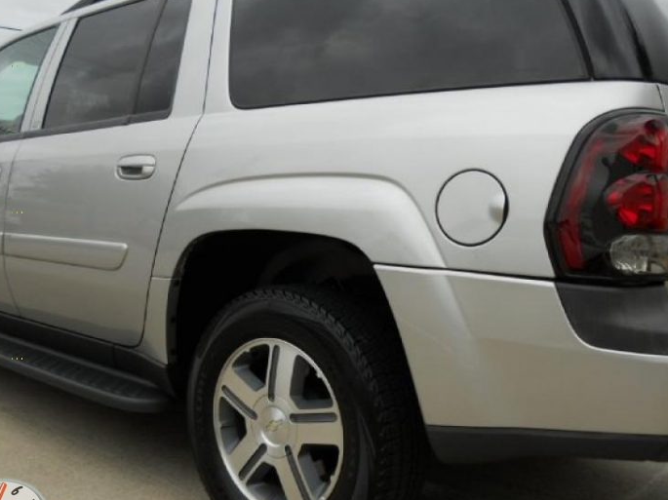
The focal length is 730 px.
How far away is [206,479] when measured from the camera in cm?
226

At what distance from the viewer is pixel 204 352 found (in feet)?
7.38

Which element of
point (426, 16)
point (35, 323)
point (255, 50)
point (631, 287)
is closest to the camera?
point (631, 287)

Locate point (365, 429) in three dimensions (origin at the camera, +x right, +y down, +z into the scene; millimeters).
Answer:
(78, 458, 1882)

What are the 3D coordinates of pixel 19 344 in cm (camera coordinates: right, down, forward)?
(-140, 42, 317)

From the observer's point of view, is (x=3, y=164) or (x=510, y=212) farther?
(x=3, y=164)

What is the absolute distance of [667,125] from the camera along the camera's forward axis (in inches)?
66.3

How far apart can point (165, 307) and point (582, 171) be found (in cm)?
141

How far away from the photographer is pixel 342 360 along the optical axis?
1.92 m

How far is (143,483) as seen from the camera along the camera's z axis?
2649 millimetres

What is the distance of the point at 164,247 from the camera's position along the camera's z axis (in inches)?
93.4

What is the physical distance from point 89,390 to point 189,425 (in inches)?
18.9

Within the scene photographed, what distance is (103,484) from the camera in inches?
103

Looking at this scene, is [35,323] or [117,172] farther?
[35,323]

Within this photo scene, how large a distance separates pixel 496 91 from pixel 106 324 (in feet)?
5.47

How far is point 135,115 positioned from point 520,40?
146 centimetres

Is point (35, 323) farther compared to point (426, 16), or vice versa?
point (35, 323)

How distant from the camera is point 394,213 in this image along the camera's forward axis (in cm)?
183

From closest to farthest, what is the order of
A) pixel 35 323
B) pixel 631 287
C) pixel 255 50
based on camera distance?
pixel 631 287
pixel 255 50
pixel 35 323

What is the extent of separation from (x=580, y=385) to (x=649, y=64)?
0.76 meters

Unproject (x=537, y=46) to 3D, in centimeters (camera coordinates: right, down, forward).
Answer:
(49, -49, 176)

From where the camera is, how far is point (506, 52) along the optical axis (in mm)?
1798

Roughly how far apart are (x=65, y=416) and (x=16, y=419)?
21cm
